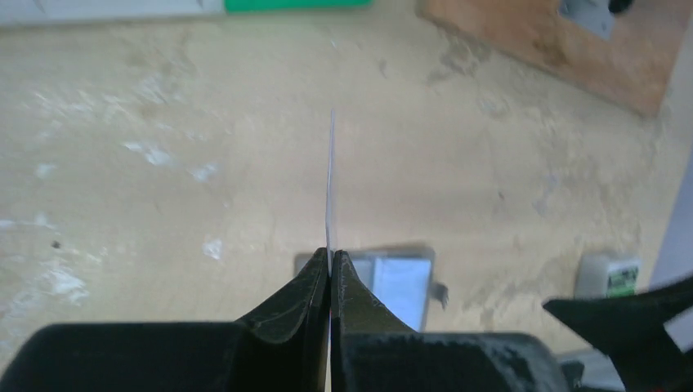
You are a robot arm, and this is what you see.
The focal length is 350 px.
Q: In this picture, how far from the camera is the point at (438, 373)?
A: 31 millimeters.
Q: distance camera the point at (645, 38)
A: 474 millimeters.
Q: Distance of the point at (26, 36) relative to the point at (555, 60)?
A: 499 millimeters.
Q: The point at (555, 60) is it farther from camera than the point at (103, 271)?
A: Yes.
Q: I want to know how far the point at (575, 233) is from the camera.
A: 524 millimeters.
Q: Where along the depth axis is the point at (158, 181), counting from the camera?
A: 283 millimeters.
Q: Range to the point at (26, 36)?
A: 232 millimeters.
